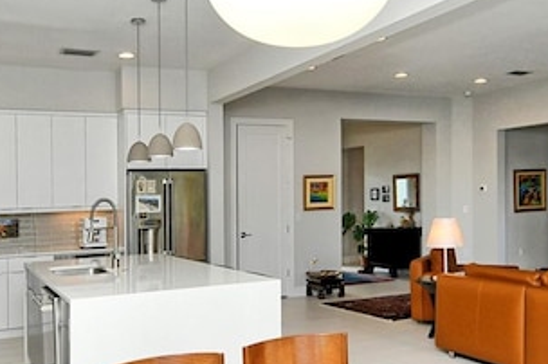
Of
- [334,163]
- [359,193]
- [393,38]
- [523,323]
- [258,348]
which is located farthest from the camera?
[359,193]

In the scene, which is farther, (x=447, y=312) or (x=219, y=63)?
(x=219, y=63)

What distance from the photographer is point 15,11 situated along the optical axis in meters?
4.80

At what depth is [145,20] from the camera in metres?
5.09

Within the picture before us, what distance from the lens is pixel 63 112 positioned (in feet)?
21.7

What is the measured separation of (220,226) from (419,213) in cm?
541

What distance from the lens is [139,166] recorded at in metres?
6.52

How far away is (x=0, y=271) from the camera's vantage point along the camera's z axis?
5.95 meters

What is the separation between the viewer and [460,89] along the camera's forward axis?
909 cm

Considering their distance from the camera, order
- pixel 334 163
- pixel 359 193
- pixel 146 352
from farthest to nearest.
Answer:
pixel 359 193
pixel 334 163
pixel 146 352

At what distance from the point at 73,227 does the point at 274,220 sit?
9.56 feet

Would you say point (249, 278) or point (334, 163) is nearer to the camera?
point (249, 278)

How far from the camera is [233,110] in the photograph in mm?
8503

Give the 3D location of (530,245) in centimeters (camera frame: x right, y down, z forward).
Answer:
(396, 100, 981)

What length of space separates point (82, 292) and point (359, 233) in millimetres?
8937

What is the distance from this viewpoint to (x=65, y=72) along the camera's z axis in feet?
22.1

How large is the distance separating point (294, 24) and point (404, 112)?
8589mm

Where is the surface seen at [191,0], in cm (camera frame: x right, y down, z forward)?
(-61, -133, 464)

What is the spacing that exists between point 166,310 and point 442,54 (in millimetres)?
4625

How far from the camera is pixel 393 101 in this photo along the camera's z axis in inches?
381

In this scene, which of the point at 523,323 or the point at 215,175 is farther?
the point at 215,175

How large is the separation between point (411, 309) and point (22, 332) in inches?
163

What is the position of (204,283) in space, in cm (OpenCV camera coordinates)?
(-42, 62, 375)
